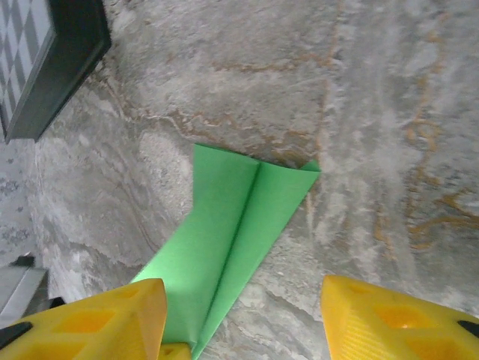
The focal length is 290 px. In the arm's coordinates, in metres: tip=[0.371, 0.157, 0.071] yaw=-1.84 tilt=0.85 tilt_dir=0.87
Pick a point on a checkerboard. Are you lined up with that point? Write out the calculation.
Checkerboard: at (27, 30)
Going straight down, the gripper lands at: (329, 247)
Offset right in the picture ≈ -0.298 m
Offset up in the picture ≈ 0.164 m
Picture right, in the arm's axes = (cos(yaw), sin(yaw)) = (cos(-1.84), sin(-1.84)) = (-0.266, -0.964)
Picture up, in the arm's axes = (-sin(yaw), cos(yaw)) = (0.964, -0.266)
Move = offset right · picture right + offset up · picture up = -0.298 · (-0.266, -0.964) + 0.164 · (0.964, -0.266) = (0.237, 0.244) m
Target = tip + move = (0.371, 0.157) + (0.237, 0.244) = (0.608, 0.401) m
Distance to move = √(0.237² + 0.244²) = 0.340 m
Lined up (within 0.02 m)? 0.340 ≥ 0.02, so no
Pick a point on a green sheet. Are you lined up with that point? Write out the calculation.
Green sheet: at (247, 198)
Going straight down, the gripper lands at: (329, 247)
Offset right in the picture ≈ -0.048 m
Offset up in the picture ≈ 0.017 m
Picture right, in the arm's axes = (cos(yaw), sin(yaw)) = (cos(-1.84), sin(-1.84)) = (-0.266, -0.964)
Picture up, in the arm's axes = (-sin(yaw), cos(yaw)) = (0.964, -0.266)
Move = offset right · picture right + offset up · picture up = -0.048 · (-0.266, -0.964) + 0.017 · (0.964, -0.266) = (0.029, 0.042) m
Target = tip + move = (0.371, 0.157) + (0.029, 0.042) = (0.400, 0.199) m
Distance to move = √(0.029² + 0.042²) = 0.051 m
Lined up (within 0.02 m)? 0.051 ≥ 0.02, so no
